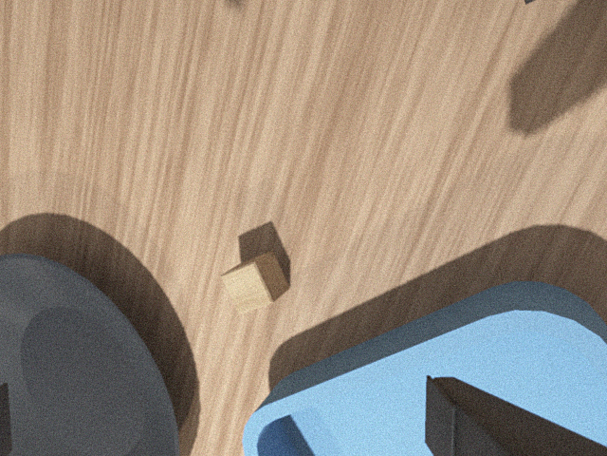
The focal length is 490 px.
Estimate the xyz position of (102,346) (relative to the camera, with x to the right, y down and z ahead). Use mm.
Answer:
(-121, 71, 290)

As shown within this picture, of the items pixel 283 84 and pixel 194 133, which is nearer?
pixel 283 84

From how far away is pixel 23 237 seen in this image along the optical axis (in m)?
0.301

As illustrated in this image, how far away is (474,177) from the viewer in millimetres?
196

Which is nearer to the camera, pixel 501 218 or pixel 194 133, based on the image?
pixel 501 218

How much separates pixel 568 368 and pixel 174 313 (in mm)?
186

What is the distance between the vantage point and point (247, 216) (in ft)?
0.777

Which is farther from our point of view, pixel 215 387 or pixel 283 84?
pixel 215 387

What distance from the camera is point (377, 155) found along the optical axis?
8.16 inches

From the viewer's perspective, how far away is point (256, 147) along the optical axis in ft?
0.744

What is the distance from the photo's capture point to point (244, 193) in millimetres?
235

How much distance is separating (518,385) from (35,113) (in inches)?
11.04

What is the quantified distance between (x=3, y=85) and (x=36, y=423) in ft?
0.738

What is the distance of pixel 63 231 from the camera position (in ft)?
0.940

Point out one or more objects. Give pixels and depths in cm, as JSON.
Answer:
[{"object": "plate", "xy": [61, 362], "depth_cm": 30.8}, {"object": "block", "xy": [255, 282], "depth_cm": 22.0}]

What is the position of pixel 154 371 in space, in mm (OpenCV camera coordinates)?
(-78, 75, 252)

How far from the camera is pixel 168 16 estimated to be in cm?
22.8

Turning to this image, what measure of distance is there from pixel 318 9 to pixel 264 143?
0.060m
